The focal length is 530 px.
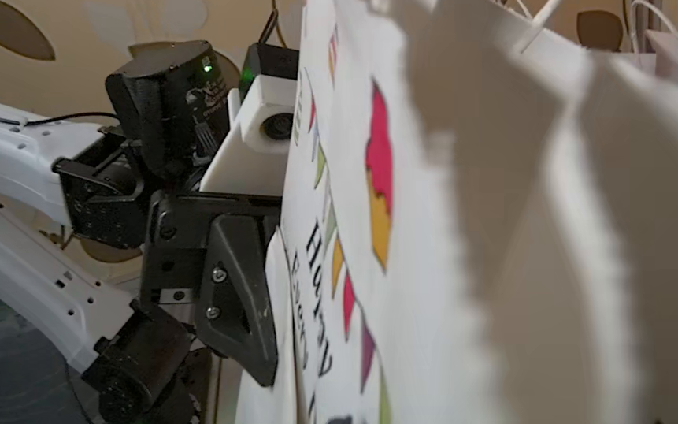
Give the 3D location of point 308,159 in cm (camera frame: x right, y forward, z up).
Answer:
(-1.0, 18.6, 1.8)

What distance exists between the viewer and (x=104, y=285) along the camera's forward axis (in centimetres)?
56.0

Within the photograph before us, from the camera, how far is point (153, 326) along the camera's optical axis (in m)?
0.566

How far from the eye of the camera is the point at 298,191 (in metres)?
0.204

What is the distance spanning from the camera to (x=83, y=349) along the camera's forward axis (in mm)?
534

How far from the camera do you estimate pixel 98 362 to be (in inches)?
21.16

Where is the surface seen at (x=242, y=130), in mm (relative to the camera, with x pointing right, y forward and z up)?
(-50, 285, 42)

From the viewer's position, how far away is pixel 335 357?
0.123 meters

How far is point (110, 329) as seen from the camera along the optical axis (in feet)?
1.791

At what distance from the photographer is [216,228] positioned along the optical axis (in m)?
0.290

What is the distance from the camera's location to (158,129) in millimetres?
339

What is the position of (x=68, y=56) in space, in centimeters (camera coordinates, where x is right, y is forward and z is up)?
(-35.9, 73.2, 19.9)

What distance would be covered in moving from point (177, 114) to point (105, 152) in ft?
0.269

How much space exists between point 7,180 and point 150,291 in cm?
16.9

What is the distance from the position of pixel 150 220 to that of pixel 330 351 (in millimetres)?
211

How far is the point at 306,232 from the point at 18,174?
30.0 centimetres
